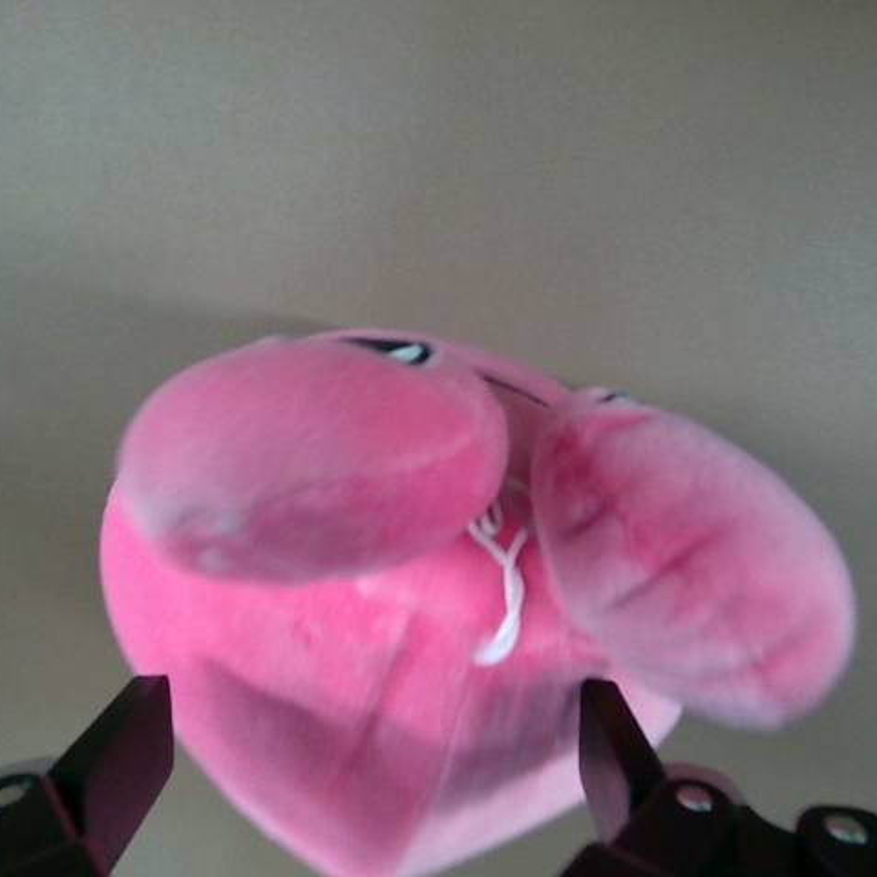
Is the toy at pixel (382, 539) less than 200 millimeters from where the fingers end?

yes

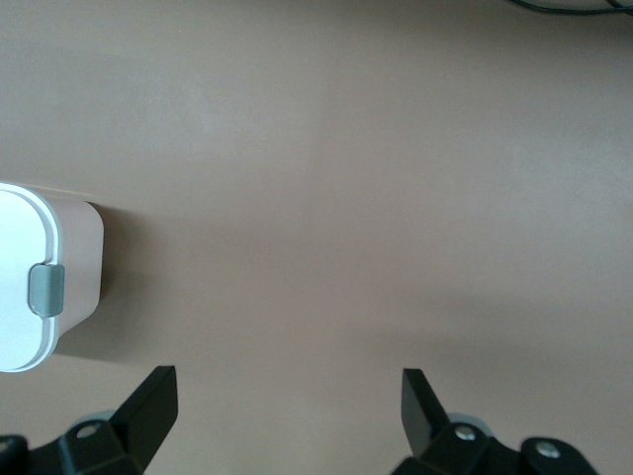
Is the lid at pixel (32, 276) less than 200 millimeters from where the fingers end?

no

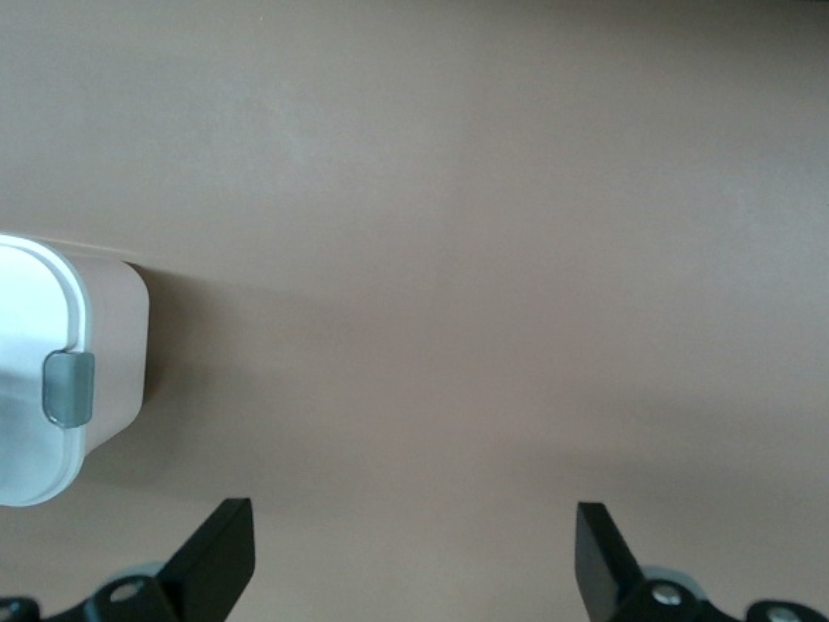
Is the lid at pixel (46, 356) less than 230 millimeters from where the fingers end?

no

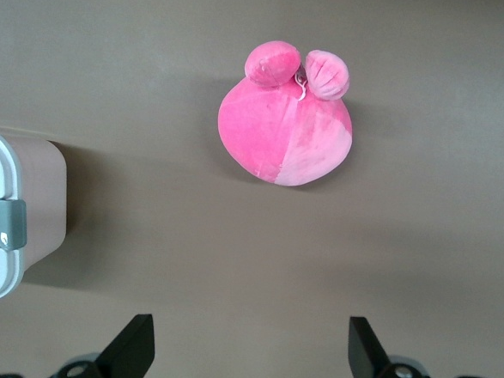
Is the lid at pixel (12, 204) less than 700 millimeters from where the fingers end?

yes

